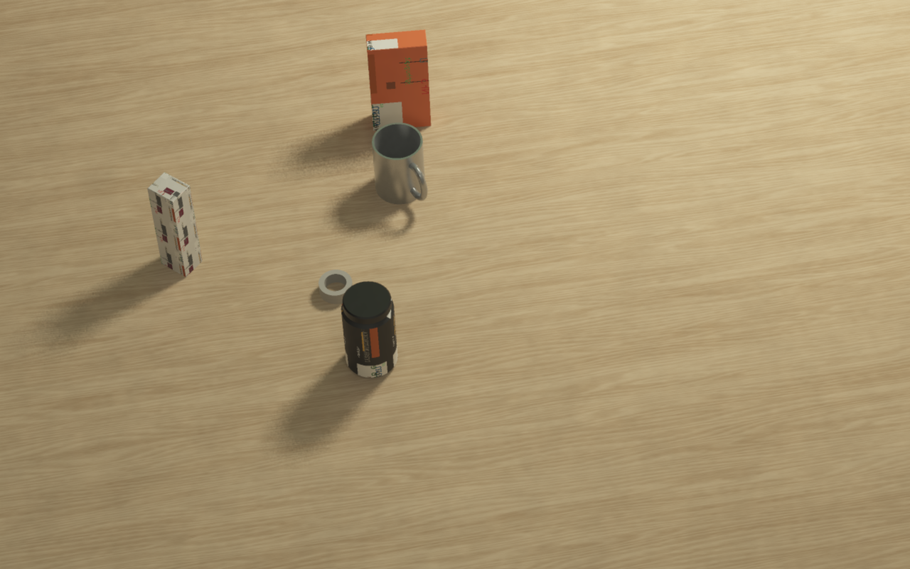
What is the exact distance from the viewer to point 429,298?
3.398m

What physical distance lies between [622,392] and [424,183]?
17.17 inches

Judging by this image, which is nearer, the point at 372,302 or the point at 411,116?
the point at 372,302

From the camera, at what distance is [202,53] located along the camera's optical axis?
3.724m

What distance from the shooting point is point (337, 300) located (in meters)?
3.390

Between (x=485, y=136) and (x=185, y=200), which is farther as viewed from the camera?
(x=485, y=136)

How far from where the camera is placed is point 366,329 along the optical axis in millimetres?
3220

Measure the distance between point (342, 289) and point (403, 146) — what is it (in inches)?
10.37

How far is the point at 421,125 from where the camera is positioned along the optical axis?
3.609 metres

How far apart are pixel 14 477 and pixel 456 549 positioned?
612mm

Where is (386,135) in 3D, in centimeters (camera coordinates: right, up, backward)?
(-10.1, 21.9, -349.5)

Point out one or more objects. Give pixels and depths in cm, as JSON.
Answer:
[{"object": "box", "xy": [175, 224], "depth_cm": 334.7}]

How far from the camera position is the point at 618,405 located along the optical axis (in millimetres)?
3268

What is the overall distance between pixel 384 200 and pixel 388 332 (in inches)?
13.07

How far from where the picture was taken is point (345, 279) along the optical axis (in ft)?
11.168

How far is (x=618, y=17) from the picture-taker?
3.751m

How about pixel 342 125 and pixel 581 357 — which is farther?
pixel 342 125

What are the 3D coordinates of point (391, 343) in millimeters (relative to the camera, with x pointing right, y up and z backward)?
(-87, -81, -3270)
